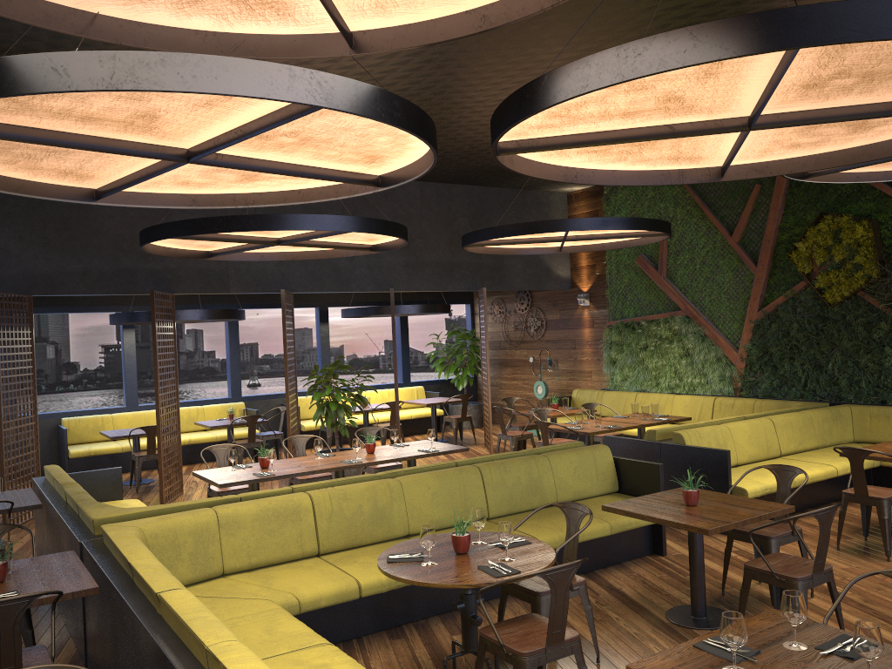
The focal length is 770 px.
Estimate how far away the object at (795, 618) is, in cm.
297.4
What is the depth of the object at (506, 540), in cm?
424.9
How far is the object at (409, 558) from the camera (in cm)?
436.6
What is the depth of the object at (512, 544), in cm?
455.4
